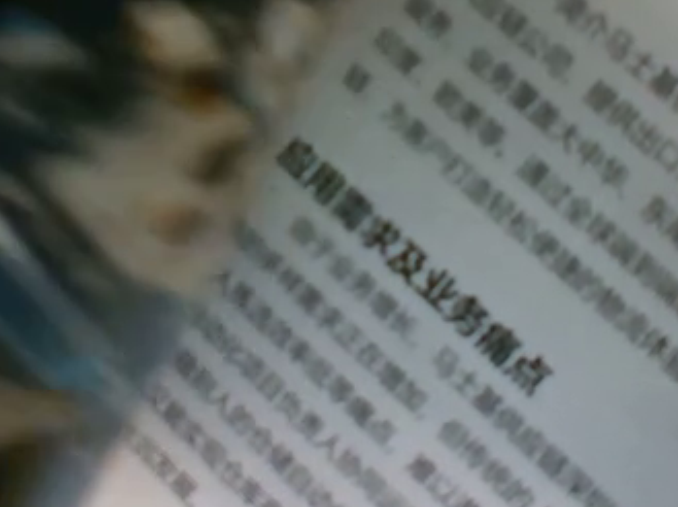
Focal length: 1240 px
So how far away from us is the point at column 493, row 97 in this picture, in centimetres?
About 13.2 cm

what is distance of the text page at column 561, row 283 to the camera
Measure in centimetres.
About 13.2 cm

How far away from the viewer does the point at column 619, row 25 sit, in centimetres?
About 12.9 cm

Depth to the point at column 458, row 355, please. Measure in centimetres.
About 13.4 cm

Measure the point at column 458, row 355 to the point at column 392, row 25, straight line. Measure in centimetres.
About 3.7 cm

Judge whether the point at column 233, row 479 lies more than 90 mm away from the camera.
Yes

